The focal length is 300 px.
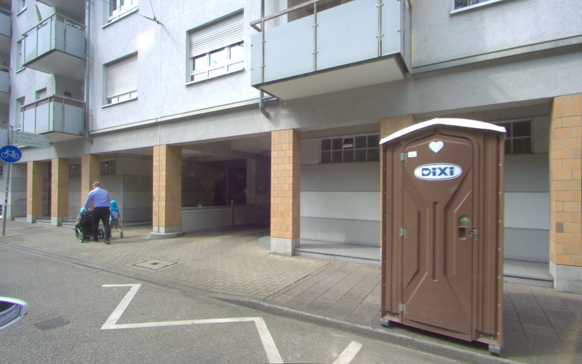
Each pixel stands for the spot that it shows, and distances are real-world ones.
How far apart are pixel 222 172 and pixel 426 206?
15.5m

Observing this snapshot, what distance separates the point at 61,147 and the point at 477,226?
15.3 metres

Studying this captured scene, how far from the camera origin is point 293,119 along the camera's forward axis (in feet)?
22.3

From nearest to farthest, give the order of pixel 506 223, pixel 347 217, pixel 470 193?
pixel 506 223 → pixel 470 193 → pixel 347 217

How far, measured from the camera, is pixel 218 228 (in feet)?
35.4

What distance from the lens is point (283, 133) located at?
6.95 meters

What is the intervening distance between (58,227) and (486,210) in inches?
578

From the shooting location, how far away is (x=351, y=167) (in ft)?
24.4

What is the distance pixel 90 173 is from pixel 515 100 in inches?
515

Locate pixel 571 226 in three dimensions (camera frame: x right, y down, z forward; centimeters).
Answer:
(409, 55, 435)

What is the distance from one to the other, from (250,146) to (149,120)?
3458 mm

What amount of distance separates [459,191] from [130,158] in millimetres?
13161

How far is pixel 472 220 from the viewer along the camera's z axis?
9.35 feet

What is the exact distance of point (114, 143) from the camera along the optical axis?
10.6 metres

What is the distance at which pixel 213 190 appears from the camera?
55.6 ft

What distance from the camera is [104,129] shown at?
10.7 metres

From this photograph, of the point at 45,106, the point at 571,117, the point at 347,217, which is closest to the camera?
the point at 571,117

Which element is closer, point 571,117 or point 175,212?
point 571,117

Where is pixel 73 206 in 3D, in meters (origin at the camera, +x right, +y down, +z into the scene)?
(-10.76, 0.91, 14.72)

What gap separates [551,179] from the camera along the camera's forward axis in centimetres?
550

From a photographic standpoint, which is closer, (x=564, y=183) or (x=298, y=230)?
(x=564, y=183)

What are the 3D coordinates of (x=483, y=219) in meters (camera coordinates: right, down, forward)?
(1.82, 0.29, 2.82)

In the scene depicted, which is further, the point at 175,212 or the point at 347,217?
the point at 175,212
